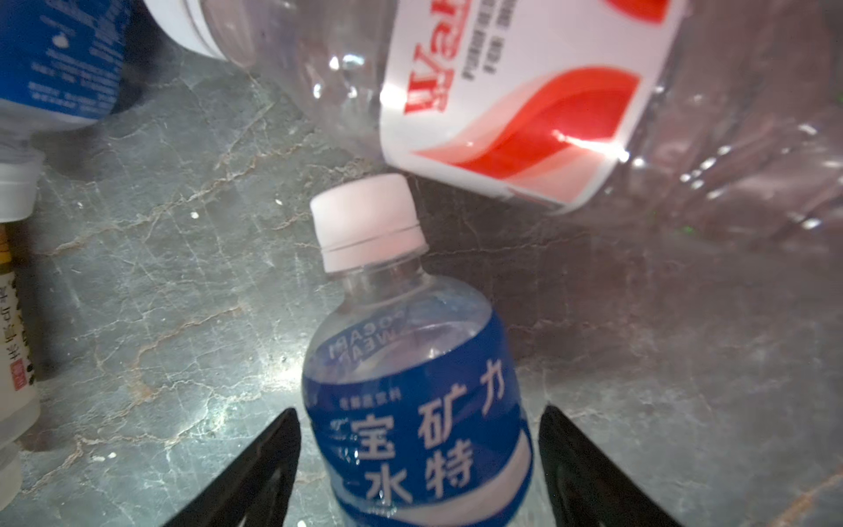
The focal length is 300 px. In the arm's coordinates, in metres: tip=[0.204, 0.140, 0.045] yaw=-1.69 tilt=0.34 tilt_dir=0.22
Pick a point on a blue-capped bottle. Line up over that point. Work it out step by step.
Blue-capped bottle: at (405, 476)
Where the gripper would land: (413, 425)
Offset right in the image ≈ 0.002 m
Offset up in the image ≈ 0.009 m (measured in the arm's xy plane; from this camera angle, the point appears below the landing spot)
Image right, in the arm's axes = (cos(yaw), sin(yaw)) = (cos(-1.69), sin(-1.69)) = (-0.119, -0.993)
Image up, in the arm's axes = (-sin(yaw), cos(yaw)) = (0.993, -0.119)
Move = offset right × image right + offset up × image up = 0.002 × (-0.119, -0.993) + 0.009 × (0.993, -0.119) = (0.009, -0.003) m
Target = tip + move = (0.204, 0.140) + (0.009, -0.003) = (0.213, 0.137) m
Length of the move = √(0.009² + (-0.003)²) = 0.009 m
Already lined up (within 0.02 m)? 0.009 < 0.02, so yes
